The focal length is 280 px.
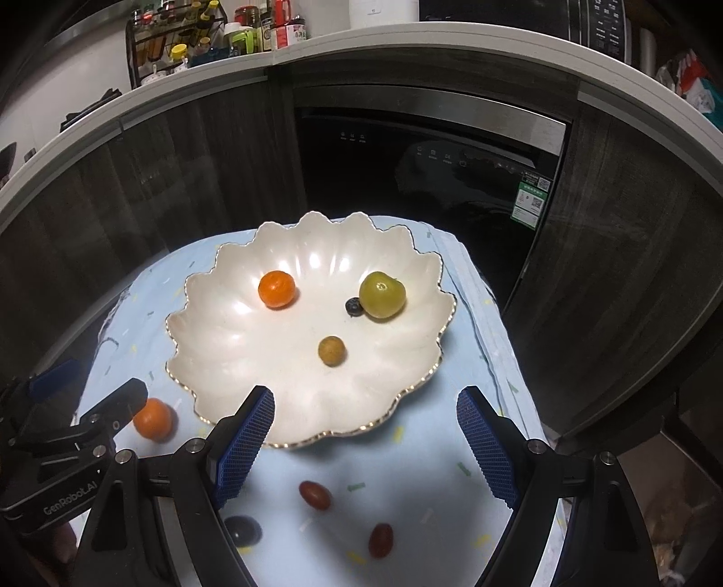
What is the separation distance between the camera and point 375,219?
0.440 meters

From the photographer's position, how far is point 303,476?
20.3 centimetres

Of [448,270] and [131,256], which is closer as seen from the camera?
[448,270]

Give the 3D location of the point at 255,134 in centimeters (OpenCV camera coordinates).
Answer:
(-26.4, -43.5, 53.9)

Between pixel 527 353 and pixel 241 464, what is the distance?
0.556m

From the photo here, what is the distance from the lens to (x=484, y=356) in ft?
0.872

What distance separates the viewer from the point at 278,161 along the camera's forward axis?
635 millimetres

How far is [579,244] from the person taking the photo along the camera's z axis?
303 millimetres

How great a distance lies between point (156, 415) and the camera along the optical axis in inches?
8.07

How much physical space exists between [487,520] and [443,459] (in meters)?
0.070

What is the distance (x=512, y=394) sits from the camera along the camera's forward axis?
234 millimetres

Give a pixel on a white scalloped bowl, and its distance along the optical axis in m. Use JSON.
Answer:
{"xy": [235, 342], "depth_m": 0.288}

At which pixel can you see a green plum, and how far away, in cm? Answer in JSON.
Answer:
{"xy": [382, 295], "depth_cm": 27.3}

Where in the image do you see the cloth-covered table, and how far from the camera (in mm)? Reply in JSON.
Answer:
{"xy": [475, 325], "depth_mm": 285}

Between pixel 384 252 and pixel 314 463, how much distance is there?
0.238 meters

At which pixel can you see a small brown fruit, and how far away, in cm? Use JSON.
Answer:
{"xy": [332, 350], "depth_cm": 25.3}

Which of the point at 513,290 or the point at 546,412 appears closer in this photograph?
the point at 513,290

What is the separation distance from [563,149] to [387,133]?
1.001ft

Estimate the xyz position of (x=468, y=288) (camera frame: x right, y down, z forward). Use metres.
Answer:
(0.128, -0.030, 0.324)

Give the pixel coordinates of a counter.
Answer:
(316, 40)

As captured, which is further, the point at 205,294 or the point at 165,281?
the point at 165,281

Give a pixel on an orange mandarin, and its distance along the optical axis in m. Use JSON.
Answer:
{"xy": [277, 289], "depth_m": 0.302}

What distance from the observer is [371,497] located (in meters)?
0.189
